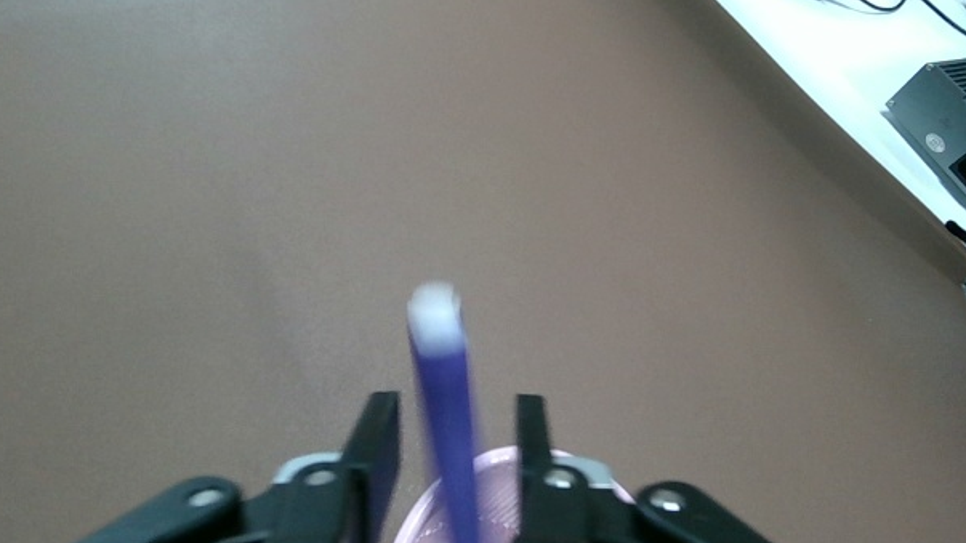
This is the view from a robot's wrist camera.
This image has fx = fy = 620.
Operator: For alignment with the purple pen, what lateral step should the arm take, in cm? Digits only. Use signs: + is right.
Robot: -0.5
